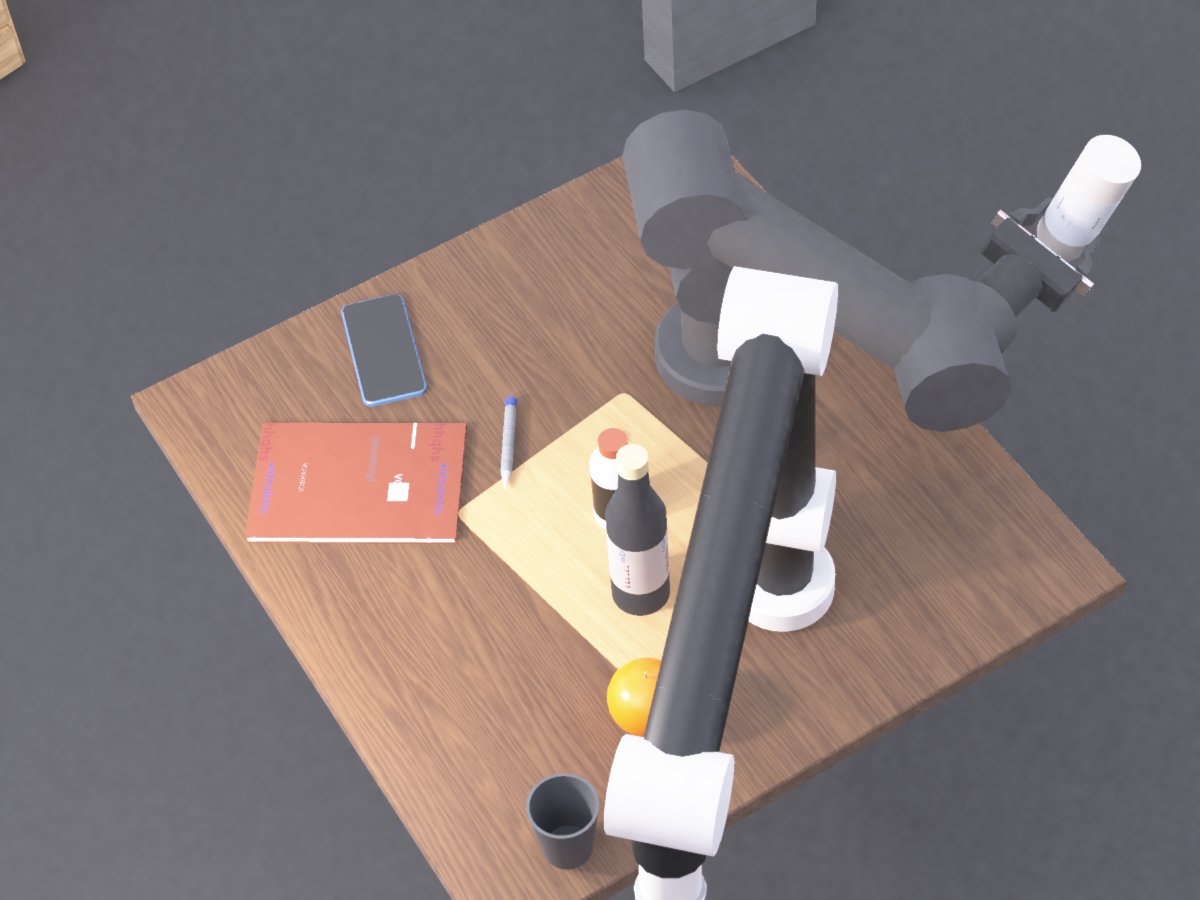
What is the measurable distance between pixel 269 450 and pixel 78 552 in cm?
90.5

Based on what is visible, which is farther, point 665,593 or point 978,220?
point 978,220

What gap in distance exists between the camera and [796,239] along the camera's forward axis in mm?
2388

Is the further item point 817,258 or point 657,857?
point 817,258

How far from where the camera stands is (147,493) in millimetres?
3452

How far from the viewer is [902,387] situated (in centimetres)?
240.3

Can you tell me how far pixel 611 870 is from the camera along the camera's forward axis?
7.484 feet

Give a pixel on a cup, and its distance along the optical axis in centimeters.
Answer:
[564, 818], 229.9 centimeters

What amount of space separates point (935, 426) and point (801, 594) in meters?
0.218

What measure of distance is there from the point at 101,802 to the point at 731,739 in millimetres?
1129

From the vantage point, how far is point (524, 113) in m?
3.868

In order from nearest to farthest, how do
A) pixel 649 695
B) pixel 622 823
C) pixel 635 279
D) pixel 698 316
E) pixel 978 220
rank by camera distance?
1. pixel 622 823
2. pixel 649 695
3. pixel 698 316
4. pixel 635 279
5. pixel 978 220

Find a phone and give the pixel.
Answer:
(383,350)

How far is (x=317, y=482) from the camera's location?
255.9 cm

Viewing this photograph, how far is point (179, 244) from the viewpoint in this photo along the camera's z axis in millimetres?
3736

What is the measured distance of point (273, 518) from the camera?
2.534m

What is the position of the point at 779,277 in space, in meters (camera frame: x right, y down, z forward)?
(0.152, -0.146, 2.036)

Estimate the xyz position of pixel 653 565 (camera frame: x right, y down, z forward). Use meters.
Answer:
(0.053, 0.114, 2.381)

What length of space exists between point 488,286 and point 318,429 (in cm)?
27.0
